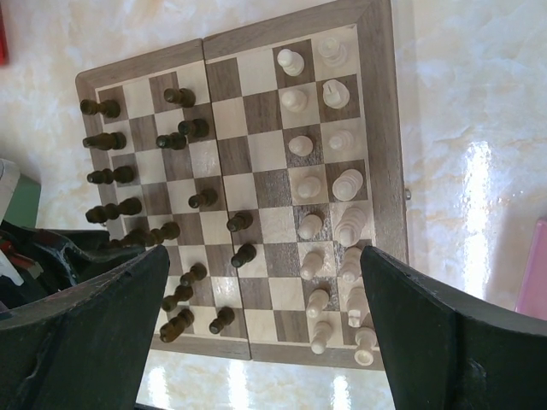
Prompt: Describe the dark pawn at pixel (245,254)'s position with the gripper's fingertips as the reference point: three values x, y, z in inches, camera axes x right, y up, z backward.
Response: (-0.8, -0.7, -5.2)

